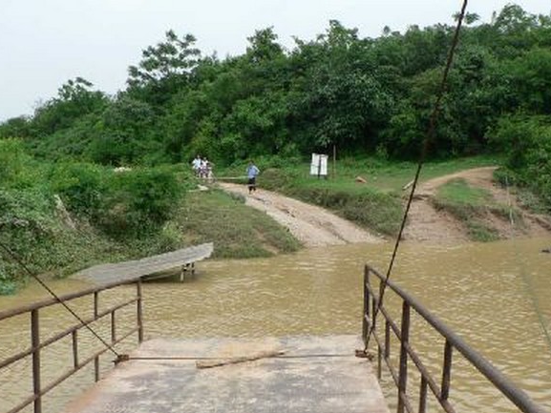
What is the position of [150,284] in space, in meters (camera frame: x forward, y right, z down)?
(15.70, -2.93, 1.83)

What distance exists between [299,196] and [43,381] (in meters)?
21.8

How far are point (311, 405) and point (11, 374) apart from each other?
16.6 ft

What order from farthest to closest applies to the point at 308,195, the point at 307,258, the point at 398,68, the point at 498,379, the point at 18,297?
the point at 398,68 → the point at 308,195 → the point at 307,258 → the point at 18,297 → the point at 498,379

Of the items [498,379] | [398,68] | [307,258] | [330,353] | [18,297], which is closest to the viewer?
[498,379]

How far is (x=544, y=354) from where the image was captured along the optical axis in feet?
30.0

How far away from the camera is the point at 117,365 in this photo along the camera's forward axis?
21.2ft

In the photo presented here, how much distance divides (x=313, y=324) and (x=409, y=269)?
21.0 feet

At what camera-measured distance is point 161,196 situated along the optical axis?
1962cm

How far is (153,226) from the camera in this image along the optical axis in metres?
19.9

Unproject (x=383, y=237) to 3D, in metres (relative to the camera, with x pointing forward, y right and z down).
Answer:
(23.57, 3.79, 1.11)

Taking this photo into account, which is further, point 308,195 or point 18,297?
point 308,195

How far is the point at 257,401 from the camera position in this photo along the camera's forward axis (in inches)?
207

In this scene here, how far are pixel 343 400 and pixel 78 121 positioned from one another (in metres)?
54.3

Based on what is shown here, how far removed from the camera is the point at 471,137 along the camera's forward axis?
115 feet

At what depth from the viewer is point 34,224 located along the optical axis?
16558 millimetres

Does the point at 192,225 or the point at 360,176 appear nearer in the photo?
the point at 192,225

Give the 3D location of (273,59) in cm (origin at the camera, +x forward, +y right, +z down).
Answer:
(4350, -12, -954)

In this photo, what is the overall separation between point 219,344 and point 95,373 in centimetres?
138

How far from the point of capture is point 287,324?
455 inches

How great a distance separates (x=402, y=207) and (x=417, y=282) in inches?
399

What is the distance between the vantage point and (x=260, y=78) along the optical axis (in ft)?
139
